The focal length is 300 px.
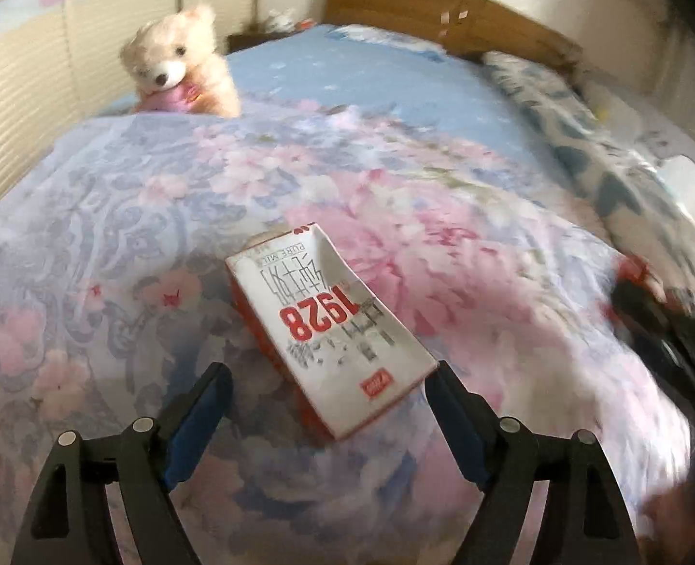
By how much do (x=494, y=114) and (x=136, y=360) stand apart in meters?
1.019

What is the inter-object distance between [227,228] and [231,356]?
8.2 cm

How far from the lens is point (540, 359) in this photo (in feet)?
0.472

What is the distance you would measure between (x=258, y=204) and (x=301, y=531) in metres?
0.179

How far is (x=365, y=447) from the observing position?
10.5 centimetres

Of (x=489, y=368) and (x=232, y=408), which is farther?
(x=489, y=368)

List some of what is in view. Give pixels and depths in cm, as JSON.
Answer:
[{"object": "flattened milk carton", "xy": [325, 326], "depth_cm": 10.4}, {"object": "bed", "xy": [389, 80], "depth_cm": 75.5}, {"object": "cream teddy bear", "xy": [180, 61], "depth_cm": 23.5}]

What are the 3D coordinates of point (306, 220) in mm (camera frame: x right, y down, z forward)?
(-25, -38, 179)

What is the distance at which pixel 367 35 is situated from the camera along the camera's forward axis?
4.291 ft

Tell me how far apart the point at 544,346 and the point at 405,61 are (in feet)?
4.530

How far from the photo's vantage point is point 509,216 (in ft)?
0.733

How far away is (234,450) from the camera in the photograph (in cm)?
9.6

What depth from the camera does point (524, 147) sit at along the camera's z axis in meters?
0.613

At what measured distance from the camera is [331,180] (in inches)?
8.24

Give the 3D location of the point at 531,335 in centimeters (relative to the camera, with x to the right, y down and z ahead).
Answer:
(11.2, 3.1, 15.4)

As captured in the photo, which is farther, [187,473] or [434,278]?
[434,278]

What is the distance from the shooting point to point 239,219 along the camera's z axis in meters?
0.171

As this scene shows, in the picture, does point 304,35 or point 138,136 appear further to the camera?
point 304,35
